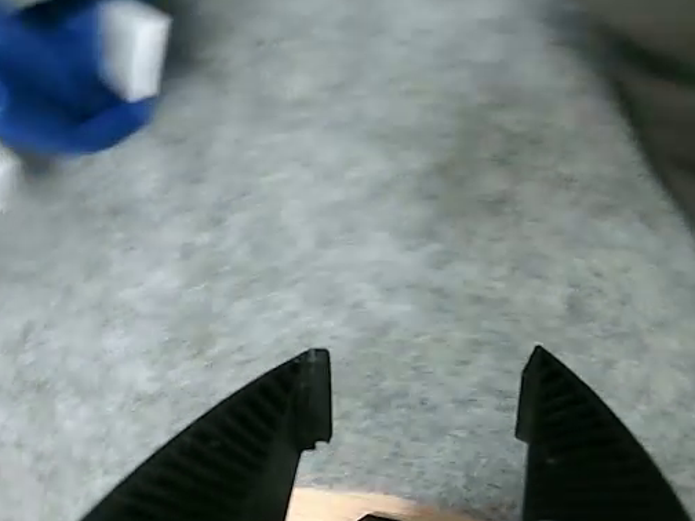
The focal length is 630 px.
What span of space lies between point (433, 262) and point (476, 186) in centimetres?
2.3

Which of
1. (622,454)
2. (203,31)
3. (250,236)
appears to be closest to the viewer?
(622,454)

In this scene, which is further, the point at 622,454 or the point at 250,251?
the point at 250,251

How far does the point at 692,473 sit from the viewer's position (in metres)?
0.202

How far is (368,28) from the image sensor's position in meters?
0.137

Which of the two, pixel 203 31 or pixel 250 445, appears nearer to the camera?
pixel 250 445

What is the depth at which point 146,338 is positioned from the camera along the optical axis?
0.577ft

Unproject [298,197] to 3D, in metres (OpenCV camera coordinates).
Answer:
(-0.012, -0.016, 0.157)

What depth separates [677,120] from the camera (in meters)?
0.146

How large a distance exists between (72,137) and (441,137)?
0.267 ft

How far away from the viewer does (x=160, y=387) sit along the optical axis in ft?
0.605

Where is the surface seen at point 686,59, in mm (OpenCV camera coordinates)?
(76, -45, 139)

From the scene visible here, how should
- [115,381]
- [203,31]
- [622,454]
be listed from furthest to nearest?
1. [115,381]
2. [203,31]
3. [622,454]

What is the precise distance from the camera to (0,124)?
97mm

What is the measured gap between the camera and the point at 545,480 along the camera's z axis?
0.089 metres

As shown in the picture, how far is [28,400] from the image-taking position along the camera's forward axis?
188mm

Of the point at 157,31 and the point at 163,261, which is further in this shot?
the point at 163,261

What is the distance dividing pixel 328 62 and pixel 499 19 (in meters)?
0.039

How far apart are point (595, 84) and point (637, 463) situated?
0.087 meters

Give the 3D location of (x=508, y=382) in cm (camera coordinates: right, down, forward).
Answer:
(4.7, 3.6, 18.5)

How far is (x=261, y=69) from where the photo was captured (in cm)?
14.1

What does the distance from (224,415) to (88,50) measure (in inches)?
2.73

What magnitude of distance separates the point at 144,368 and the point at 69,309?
0.087ft
